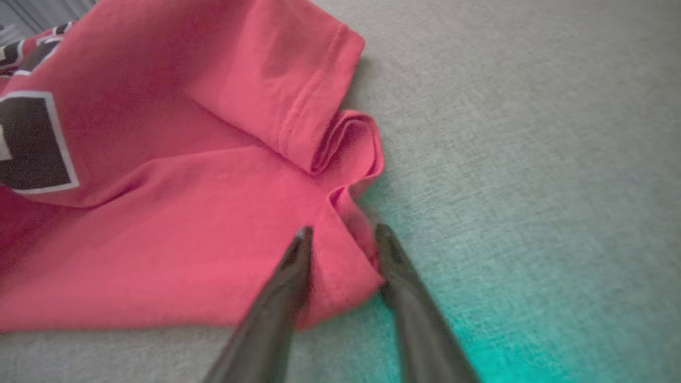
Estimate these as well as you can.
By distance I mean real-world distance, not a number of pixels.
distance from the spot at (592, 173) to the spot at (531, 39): 9 cm.
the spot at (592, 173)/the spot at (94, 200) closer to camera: The spot at (592, 173).
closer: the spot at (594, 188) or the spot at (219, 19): The spot at (594, 188).
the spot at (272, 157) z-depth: 13 cm.
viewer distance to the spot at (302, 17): 13 cm.
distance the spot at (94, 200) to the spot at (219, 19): 11 cm.
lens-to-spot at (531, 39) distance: 13 cm.
